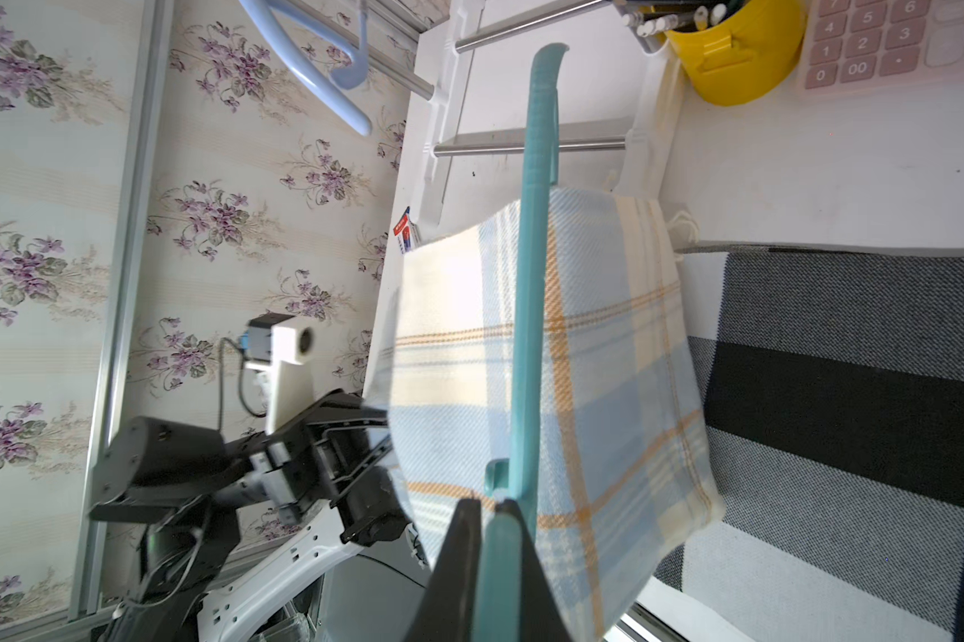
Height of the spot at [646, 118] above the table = 43 millimetres
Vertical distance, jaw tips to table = 337 millimetres
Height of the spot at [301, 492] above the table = 286 millimetres
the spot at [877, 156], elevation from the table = 0 millimetres
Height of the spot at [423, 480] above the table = 238 millimetres
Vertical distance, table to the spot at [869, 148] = 0 millimetres
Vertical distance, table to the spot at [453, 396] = 240 millimetres
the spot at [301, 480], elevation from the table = 286 millimetres
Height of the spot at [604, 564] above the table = 182 millimetres
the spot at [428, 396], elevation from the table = 241 millimetres
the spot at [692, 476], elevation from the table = 50 millimetres
